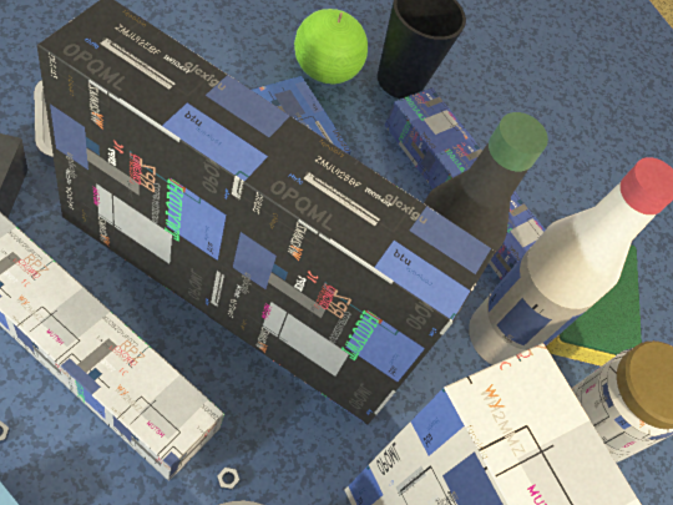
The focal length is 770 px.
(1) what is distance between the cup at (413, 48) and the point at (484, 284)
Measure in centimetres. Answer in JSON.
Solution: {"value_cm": 21.7}
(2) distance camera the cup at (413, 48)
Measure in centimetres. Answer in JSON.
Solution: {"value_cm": 67.8}
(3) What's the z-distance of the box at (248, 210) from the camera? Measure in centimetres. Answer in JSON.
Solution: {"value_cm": 45.0}
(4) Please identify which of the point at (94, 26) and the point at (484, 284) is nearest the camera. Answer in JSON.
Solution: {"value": "point at (94, 26)"}
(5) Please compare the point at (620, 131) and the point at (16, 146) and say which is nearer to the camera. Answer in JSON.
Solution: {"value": "point at (16, 146)"}
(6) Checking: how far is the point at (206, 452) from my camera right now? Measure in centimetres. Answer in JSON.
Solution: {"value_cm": 54.0}
